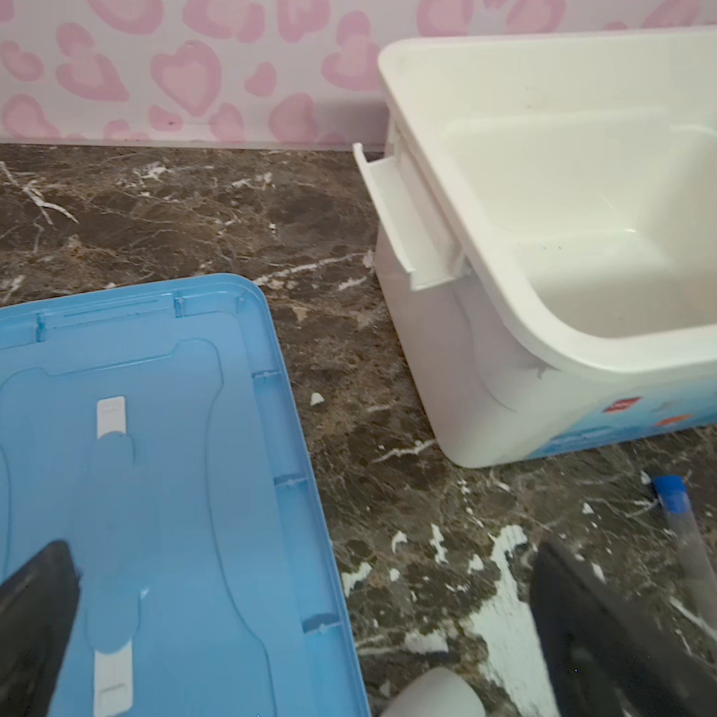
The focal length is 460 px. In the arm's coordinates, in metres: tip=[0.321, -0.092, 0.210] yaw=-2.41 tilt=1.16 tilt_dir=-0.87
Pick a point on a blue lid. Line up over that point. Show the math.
Blue lid: pixel (113, 476)
Where the gripper would land: (271, 662)
Offset right in the picture ≈ -0.103 m
Offset up in the picture ≈ 0.091 m
Picture right, in the arm's axes = (cos(yaw), sin(yaw)) = (cos(-2.41), sin(-2.41)) = (-0.744, -0.668)
Picture up, in the arm's axes = (-sin(yaw), cos(yaw)) = (0.668, -0.744)
Move = offset right * picture right + offset up * picture up = -0.103 * (-0.744, -0.668) + 0.091 * (0.668, -0.744) = (0.137, 0.001) m
Goal = tip + move = (0.321, -0.092) + (0.137, 0.001) = (0.458, -0.091) m
Distance to move = sqrt(0.137^2 + 0.001^2) = 0.137 m
Lined up to begin with (within 0.02 m)? 0.137 >= 0.02, so no
